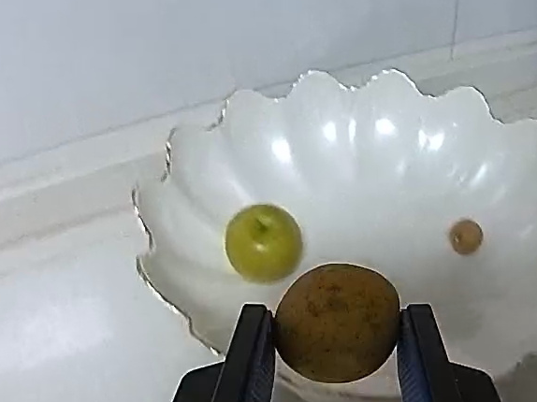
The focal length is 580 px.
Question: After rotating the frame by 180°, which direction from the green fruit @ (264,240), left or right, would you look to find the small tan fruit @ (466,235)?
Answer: left

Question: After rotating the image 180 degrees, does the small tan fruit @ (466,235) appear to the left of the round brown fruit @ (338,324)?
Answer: yes

